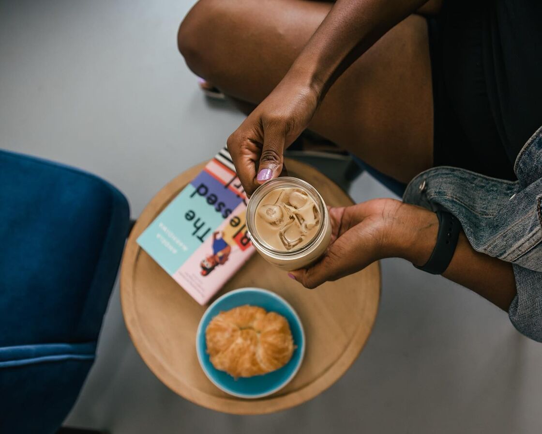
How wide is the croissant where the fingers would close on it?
4.4 inches
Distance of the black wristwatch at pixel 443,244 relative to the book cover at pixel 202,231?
12.6 inches
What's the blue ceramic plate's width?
5.7 inches
